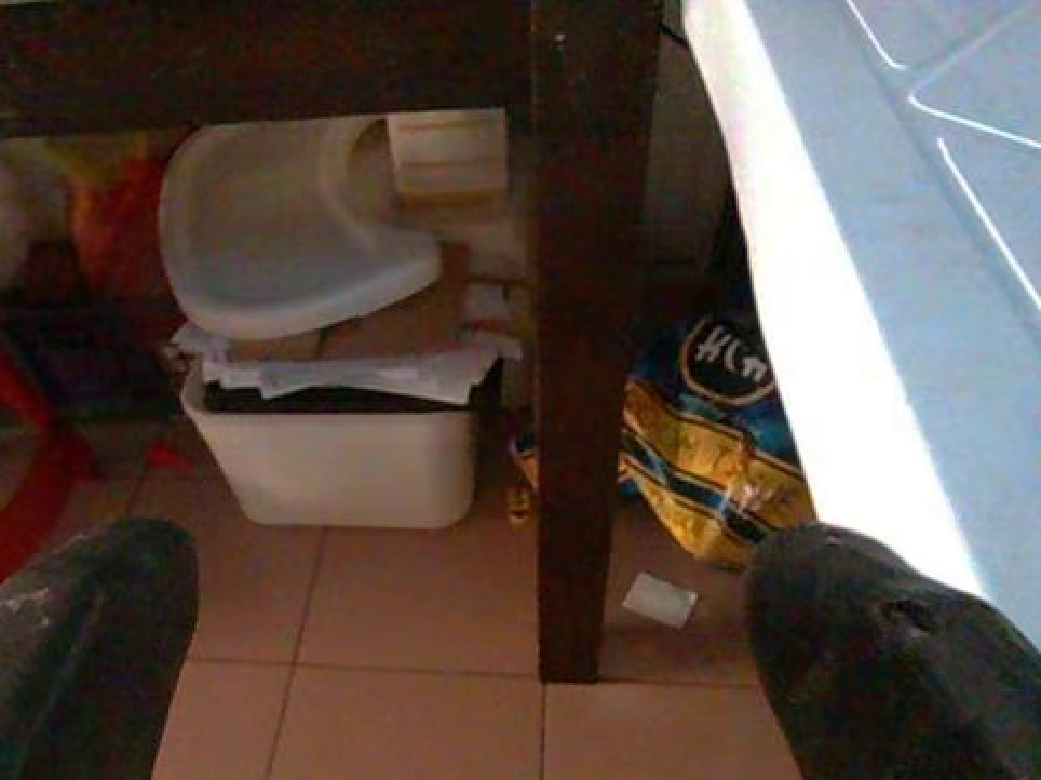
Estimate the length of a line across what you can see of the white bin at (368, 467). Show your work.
True size ≈ 28.9 cm
Opposite edges: (207, 443), (474, 484)
Size in the image = √((474 − 207)² + (484 − 443)²) = 270 px
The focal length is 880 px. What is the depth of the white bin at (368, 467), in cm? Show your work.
Depth = focal length × true size / size in the image = 880 × 28.9 / 270 = 94.2 cm
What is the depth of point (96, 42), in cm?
42.8
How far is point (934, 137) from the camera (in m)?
0.209
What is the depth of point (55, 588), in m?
0.074
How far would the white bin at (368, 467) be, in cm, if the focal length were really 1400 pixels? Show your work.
Depth = focal length × true size / size in the image = 1400 × 28.9 / 270 = 149.9 cm
